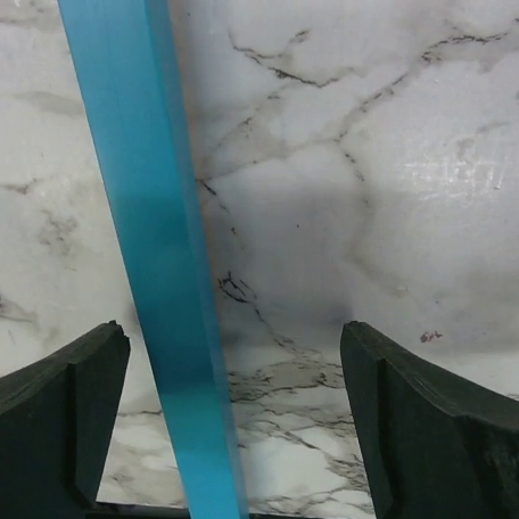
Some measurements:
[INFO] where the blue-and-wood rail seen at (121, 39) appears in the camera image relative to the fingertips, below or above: above
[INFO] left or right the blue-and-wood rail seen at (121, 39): left
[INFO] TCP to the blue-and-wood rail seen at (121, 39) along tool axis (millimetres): 21
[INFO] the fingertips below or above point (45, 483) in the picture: above
